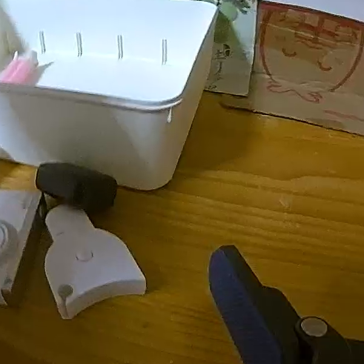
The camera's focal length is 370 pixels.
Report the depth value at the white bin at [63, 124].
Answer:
25.7 centimeters.
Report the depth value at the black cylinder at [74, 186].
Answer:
25.9 centimeters.
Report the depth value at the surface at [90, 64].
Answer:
45.2 centimeters.
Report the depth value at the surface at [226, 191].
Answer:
30.1 centimeters.
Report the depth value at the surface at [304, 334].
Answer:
7.9 centimeters.
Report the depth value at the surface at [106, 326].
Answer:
20.7 centimeters.
